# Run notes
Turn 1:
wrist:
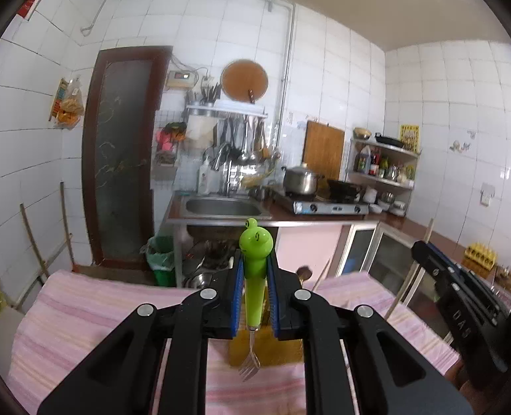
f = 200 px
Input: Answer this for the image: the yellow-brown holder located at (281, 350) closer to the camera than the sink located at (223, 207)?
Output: Yes.
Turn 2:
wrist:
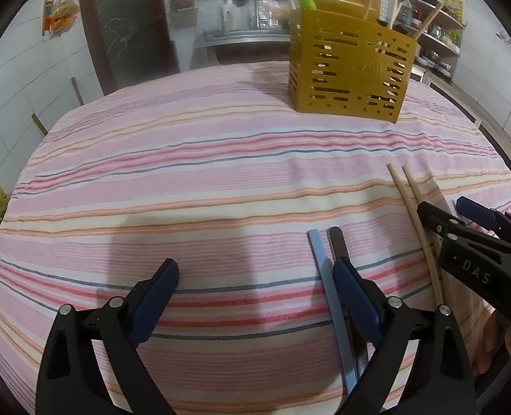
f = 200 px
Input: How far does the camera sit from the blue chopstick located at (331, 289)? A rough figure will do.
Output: Approximately 0.1 m.
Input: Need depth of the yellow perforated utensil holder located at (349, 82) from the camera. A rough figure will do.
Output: Approximately 0.2 m.
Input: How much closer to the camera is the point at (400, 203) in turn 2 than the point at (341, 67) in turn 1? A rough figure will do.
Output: 1.4 m.
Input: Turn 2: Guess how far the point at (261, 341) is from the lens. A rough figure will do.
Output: Approximately 0.1 m.
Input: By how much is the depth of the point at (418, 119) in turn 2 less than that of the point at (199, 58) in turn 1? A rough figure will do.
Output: 1.0 m.
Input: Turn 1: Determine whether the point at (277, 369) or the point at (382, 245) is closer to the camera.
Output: The point at (277, 369).
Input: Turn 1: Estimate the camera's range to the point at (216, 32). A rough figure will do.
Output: Approximately 1.2 m.
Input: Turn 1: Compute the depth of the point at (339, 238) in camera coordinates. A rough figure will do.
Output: Approximately 1.4 m.
